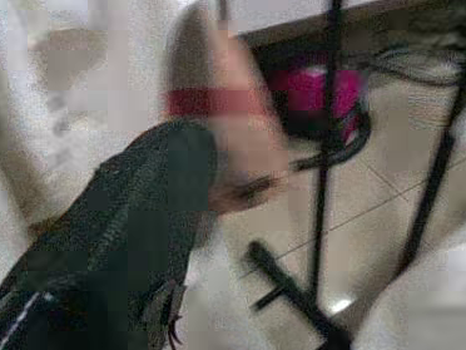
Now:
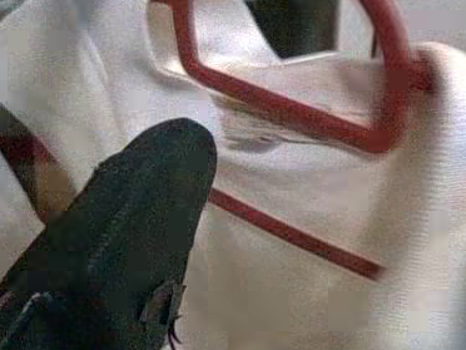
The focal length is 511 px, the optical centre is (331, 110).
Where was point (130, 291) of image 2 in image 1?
on the gripper
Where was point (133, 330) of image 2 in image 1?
on the gripper
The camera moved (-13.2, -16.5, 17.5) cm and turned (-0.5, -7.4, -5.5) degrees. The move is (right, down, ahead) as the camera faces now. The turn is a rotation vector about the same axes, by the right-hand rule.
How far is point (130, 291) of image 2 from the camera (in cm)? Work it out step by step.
Match in image 1: it moves with the camera, so can't triangulate
Depth by eye ~ 6.7 cm
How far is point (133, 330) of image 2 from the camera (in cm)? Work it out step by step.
Match in image 1: it moves with the camera, so can't triangulate
Depth by eye ~ 6.8 cm
